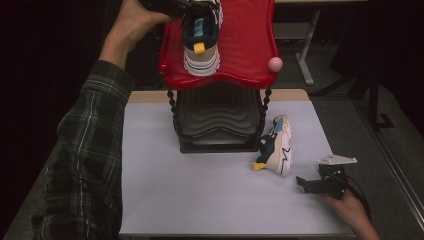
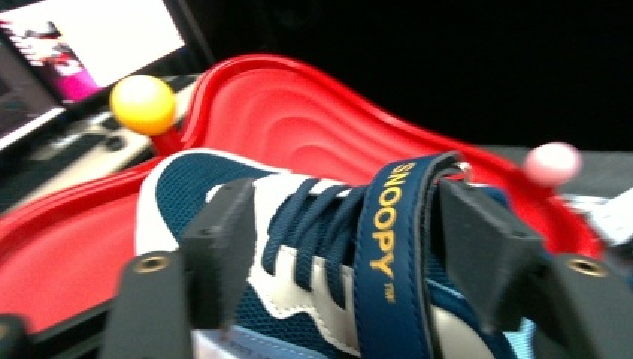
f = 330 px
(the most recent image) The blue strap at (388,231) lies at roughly 10 centimetres from the camera.
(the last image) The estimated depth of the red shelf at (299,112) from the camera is 26 centimetres.
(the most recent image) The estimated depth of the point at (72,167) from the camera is 116 centimetres.
